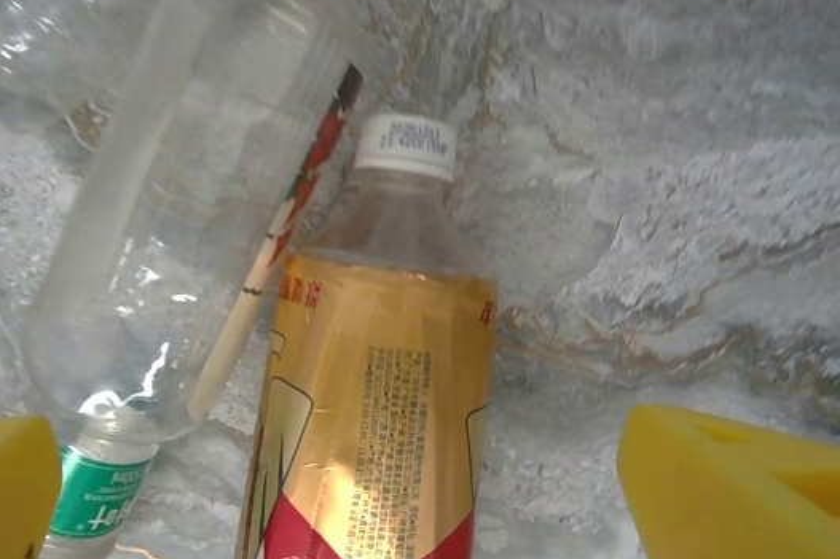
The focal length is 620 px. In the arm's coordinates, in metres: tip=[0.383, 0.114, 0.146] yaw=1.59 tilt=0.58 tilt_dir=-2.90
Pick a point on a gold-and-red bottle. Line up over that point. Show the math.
Gold-and-red bottle: at (378, 427)
Where the gripper would land: (374, 373)
Gap right in the picture ≈ 0.001 m
Gap up in the picture ≈ -0.014 m
Picture right, in the arm's axes = (cos(yaw), sin(yaw)) = (cos(1.59), sin(1.59)) = (-0.019, 1.000)
Picture up, in the arm's axes = (-sin(yaw), cos(yaw)) = (-1.000, -0.019)
Move = gap right * picture right + gap up * picture up = 0.001 * (-0.019, 1.000) + (-0.014) * (-1.000, -0.019) = (0.014, 0.001) m
New position = tip + move = (0.383, 0.114) + (0.014, 0.001) = (0.397, 0.115) m
Length of the move = sqrt(0.014^2 + 0.001^2) = 0.014 m
Lined up before moving (within 0.02 m)? 0.014 < 0.02, so yes
